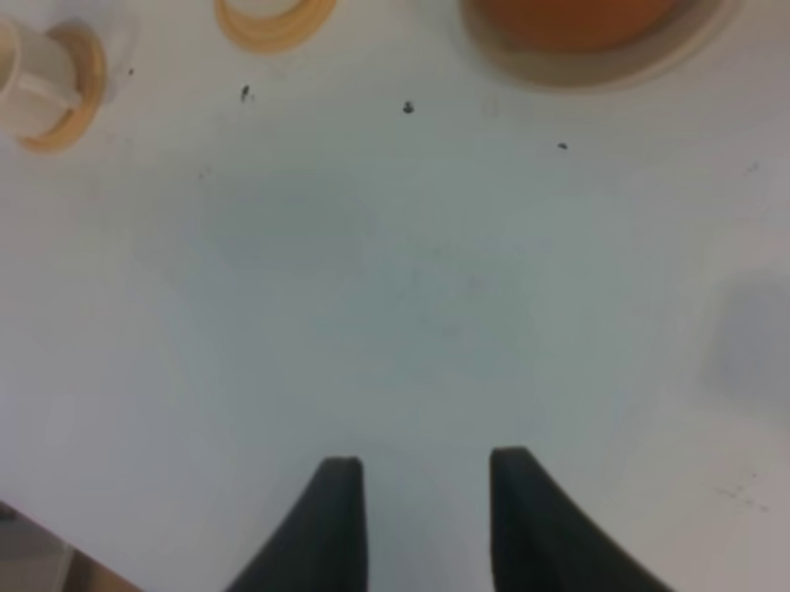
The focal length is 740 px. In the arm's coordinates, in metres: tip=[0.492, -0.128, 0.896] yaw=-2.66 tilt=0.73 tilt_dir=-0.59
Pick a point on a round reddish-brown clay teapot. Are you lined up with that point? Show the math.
Round reddish-brown clay teapot: pixel (547, 25)
Spot straight below the gripper: (584, 481)
Offset right in the picture: about -0.002 m
Offset up in the picture: about 0.175 m
Picture right, in the arm's axes = (cos(yaw), sin(yaw)) = (cos(-2.66), sin(-2.66)) = (-0.886, -0.463)
Picture up, in the arm's axes = (-sin(yaw), cos(yaw)) = (0.463, -0.886)
Move = offset right * picture right + offset up * picture up = -0.002 * (-0.886, -0.463) + 0.175 * (0.463, -0.886) = (0.083, -0.154) m
Target = tip + move = (0.492, -0.128) + (0.083, -0.154) = (0.575, -0.282) m
Length of the move = sqrt(0.083^2 + (-0.154)^2) = 0.175 m
Lined up (within 0.02 m)? 0.175 >= 0.02, so no
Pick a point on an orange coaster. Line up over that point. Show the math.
Orange coaster: pixel (275, 33)
Spot straight below the gripper: (584, 481)
Offset right in the picture: about -0.136 m
Offset up in the picture: about 0.214 m
Picture right, in the arm's axes = (cos(yaw), sin(yaw)) = (cos(-2.66), sin(-2.66)) = (-0.886, -0.463)
Picture up, in the arm's axes = (-sin(yaw), cos(yaw)) = (0.463, -0.886)
Move = offset right * picture right + offset up * picture up = -0.136 * (-0.886, -0.463) + 0.214 * (0.463, -0.886) = (0.220, -0.127) m
Target = tip + move = (0.492, -0.128) + (0.220, -0.127) = (0.712, -0.255) m
Length of the move = sqrt(0.220^2 + (-0.127)^2) = 0.254 m
Lined up already (within 0.02 m)? 0.254 >= 0.02, so no
